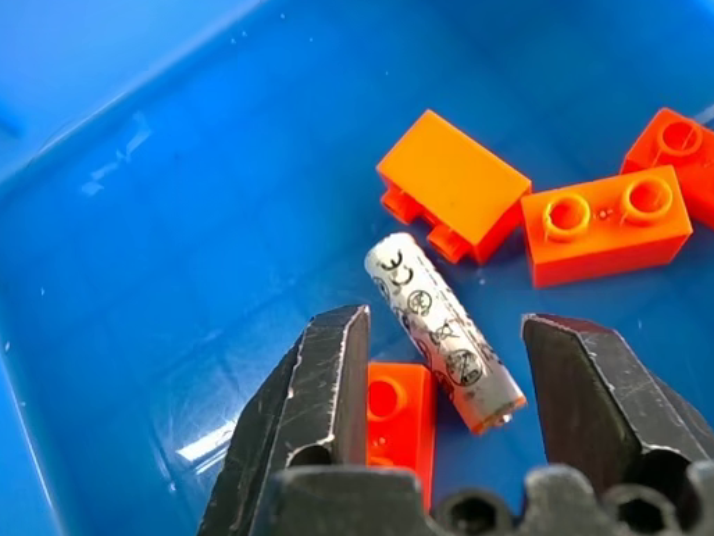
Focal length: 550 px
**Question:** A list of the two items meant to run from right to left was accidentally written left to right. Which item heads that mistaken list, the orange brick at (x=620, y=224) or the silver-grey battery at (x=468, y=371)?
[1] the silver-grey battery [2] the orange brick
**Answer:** [1]

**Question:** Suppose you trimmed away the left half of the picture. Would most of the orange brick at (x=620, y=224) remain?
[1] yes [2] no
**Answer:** [1]

